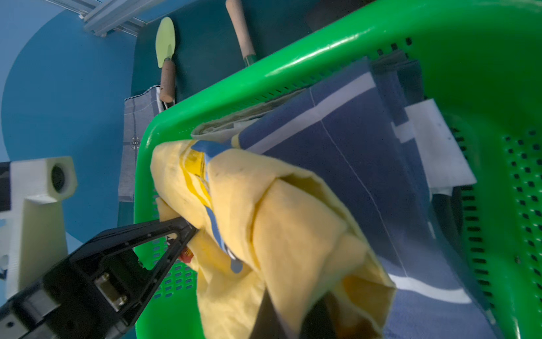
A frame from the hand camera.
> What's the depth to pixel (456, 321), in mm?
110
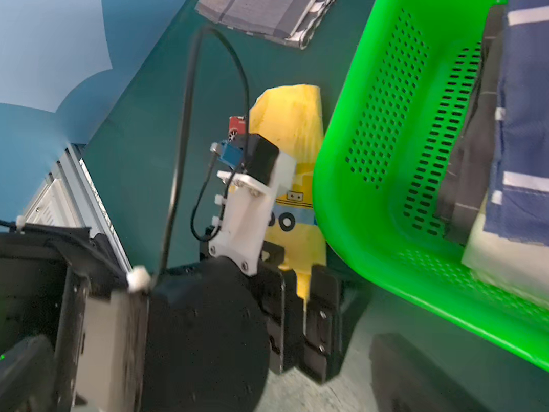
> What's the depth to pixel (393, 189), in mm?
346
